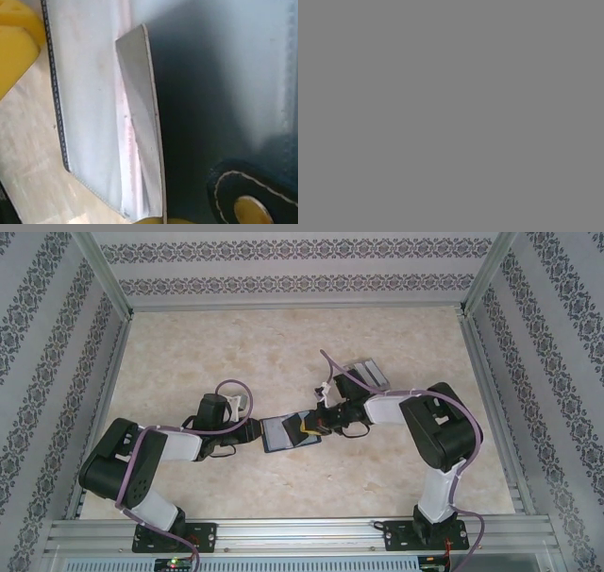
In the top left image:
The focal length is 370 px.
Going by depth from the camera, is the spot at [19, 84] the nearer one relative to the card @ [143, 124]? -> No
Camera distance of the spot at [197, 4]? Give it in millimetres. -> 90 millimetres
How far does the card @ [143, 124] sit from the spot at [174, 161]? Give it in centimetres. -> 1.8 centimetres
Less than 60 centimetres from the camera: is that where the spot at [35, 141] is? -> Yes
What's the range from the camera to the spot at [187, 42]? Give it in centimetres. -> 9.6 centimetres
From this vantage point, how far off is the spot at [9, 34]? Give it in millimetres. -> 162 millimetres
